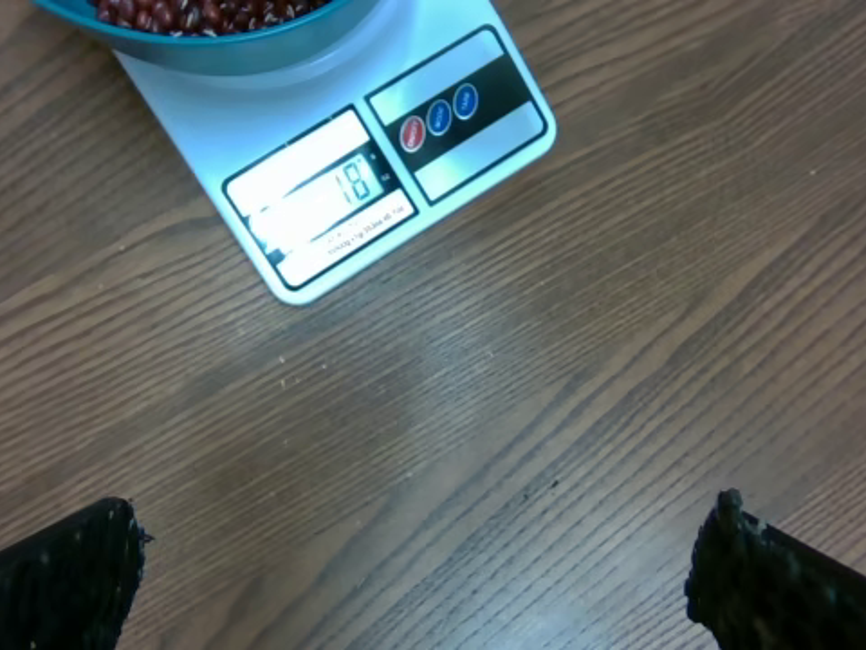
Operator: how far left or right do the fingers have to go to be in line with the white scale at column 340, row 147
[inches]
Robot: 1.5 inches to the left
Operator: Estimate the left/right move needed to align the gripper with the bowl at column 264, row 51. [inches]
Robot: 2.3 inches to the left
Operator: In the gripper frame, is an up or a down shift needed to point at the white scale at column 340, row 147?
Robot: up
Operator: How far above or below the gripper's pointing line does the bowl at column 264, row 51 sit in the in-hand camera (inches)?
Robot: 2.7 inches up
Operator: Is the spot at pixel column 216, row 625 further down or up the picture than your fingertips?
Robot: down
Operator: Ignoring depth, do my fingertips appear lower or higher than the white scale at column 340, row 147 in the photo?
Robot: lower
